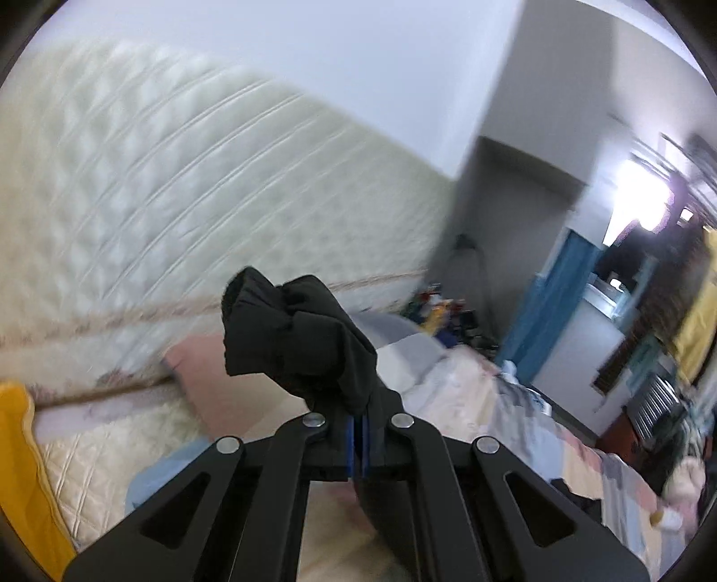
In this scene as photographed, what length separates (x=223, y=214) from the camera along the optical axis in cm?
32.0

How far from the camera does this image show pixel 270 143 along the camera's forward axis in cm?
31.7

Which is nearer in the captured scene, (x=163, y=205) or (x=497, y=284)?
(x=163, y=205)

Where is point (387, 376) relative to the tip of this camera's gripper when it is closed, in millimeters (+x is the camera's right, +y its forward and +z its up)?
(58, 352, -115)

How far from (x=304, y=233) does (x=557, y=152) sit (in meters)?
0.869

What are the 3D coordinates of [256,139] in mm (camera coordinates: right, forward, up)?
(-129, 301, 202)

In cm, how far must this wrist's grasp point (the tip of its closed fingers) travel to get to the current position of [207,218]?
29.0

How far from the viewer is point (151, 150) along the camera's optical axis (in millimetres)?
212

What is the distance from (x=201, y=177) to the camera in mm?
274

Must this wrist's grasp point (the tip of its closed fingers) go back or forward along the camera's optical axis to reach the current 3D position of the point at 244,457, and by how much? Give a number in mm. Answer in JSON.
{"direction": "back", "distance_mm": 69}

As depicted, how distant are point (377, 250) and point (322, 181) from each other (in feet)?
0.839

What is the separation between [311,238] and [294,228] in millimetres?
45

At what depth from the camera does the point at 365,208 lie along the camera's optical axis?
1.730ft

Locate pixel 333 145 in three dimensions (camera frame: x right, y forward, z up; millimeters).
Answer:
(-35, 391, 237)

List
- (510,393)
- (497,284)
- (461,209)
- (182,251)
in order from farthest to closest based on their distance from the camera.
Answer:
(497,284)
(461,209)
(510,393)
(182,251)

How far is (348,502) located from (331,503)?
0.025 meters

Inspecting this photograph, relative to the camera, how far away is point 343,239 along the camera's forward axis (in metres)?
0.524

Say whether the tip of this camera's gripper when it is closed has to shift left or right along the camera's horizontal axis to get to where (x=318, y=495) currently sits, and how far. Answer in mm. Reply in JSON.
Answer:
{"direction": "left", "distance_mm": 46}

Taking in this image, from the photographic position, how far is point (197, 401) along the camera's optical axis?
311 mm

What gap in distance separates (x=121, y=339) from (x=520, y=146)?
1.143m

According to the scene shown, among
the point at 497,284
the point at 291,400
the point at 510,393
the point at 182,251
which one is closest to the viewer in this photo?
the point at 182,251

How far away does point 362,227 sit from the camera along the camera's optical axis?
21.59 inches

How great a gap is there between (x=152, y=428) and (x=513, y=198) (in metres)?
1.410

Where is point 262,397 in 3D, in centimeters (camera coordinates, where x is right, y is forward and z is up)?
(-13.0, 34.9, -14.4)

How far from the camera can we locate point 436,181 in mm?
704

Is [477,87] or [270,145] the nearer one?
[270,145]

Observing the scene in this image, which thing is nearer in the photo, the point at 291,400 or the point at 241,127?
the point at 241,127
